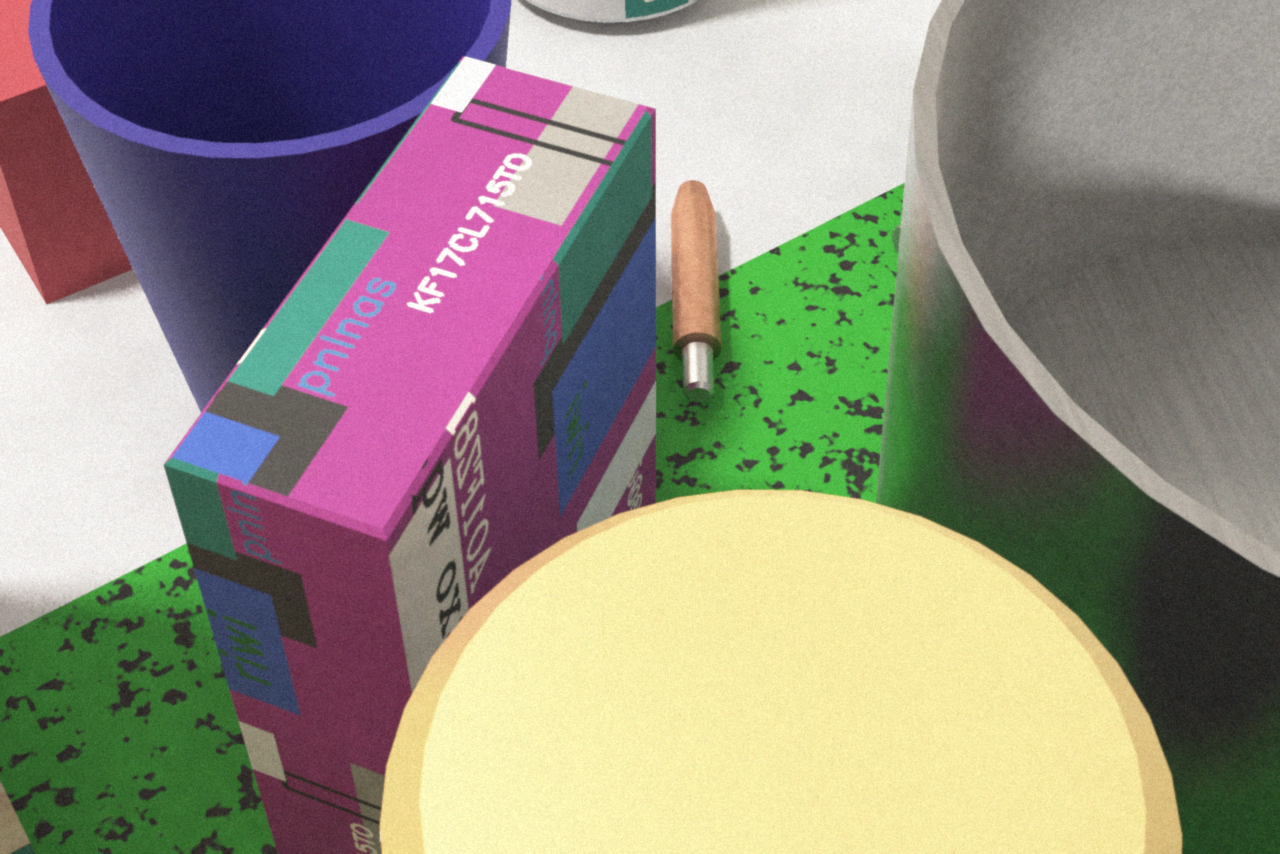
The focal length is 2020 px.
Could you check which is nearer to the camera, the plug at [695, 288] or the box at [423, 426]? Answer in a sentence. It looks like the box is nearer.
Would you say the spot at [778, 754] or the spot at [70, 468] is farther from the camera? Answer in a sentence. The more distant is the spot at [70, 468].
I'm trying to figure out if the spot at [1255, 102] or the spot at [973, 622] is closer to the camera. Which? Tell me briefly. The spot at [973, 622], it seems.
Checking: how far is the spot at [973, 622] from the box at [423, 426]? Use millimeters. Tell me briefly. roughly 70 millimeters
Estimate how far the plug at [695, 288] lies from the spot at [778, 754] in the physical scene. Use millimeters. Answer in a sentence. They're about 188 millimeters apart.
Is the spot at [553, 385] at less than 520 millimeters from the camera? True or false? True.
